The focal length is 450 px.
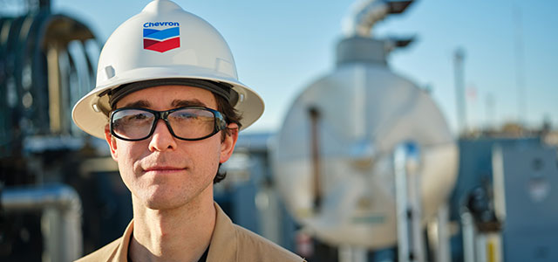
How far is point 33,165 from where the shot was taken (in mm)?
7844

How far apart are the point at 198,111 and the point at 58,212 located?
215 inches

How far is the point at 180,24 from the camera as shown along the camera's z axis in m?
1.48

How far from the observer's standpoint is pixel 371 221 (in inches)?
185

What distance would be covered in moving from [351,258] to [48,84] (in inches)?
319

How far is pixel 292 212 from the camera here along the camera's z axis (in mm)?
5254

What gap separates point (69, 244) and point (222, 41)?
205 inches

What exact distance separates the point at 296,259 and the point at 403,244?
2865 mm

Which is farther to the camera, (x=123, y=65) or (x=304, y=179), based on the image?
(x=304, y=179)

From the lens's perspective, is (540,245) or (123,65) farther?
(540,245)

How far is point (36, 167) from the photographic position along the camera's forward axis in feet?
25.8

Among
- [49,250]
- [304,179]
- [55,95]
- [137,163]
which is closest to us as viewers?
[137,163]

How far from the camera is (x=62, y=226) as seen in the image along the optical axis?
5902 millimetres

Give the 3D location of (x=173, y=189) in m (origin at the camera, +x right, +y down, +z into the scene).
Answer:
(-0.30, 0.17, 1.29)

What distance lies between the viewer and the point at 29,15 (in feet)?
27.5

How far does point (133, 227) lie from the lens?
1521 mm

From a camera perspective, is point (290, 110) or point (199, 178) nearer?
point (199, 178)

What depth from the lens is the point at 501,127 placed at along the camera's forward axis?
3381 centimetres

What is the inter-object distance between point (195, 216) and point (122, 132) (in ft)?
1.11

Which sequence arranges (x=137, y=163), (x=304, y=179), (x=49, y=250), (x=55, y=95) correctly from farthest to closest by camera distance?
(x=55, y=95) > (x=49, y=250) > (x=304, y=179) > (x=137, y=163)

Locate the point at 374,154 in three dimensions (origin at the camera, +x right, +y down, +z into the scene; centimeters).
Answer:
(97, 23, 457)

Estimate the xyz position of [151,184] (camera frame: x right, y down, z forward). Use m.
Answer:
(-0.36, 0.15, 1.29)

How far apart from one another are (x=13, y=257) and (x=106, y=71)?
7846 millimetres
